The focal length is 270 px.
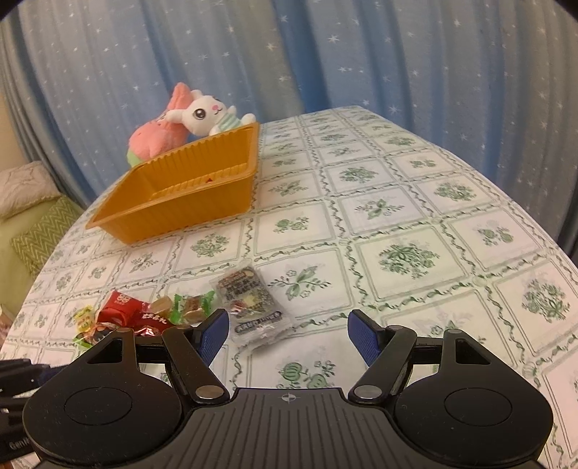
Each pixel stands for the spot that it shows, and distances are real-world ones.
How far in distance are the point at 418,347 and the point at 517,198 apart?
47.15 inches

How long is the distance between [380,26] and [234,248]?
79.7cm

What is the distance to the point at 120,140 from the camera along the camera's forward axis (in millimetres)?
932

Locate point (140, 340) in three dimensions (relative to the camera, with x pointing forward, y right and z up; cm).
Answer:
(8.1, -5.2, -3.2)

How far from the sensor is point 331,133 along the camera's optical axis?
518 mm

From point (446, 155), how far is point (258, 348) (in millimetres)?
383

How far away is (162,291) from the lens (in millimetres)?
270

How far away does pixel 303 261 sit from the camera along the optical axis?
9.96 inches

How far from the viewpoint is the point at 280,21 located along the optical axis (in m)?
0.56

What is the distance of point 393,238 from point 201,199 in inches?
8.83

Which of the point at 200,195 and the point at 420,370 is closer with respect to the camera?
the point at 420,370

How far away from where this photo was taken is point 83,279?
13.08 inches

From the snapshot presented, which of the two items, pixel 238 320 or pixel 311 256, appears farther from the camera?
pixel 311 256

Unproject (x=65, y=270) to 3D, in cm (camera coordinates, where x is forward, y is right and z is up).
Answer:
(37.6, -41.4, -3.8)

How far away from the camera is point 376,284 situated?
211 mm

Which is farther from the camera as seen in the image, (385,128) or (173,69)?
(173,69)

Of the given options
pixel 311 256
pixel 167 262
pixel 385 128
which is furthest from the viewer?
pixel 385 128

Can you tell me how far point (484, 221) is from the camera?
228 millimetres

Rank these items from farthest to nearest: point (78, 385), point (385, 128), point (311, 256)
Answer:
point (385, 128) > point (311, 256) > point (78, 385)

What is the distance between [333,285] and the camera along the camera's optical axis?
222mm

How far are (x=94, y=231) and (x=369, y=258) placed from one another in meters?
0.52

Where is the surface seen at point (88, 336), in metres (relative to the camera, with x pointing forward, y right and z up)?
(0.214, -0.207, -0.090)

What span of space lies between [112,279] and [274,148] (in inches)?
14.86
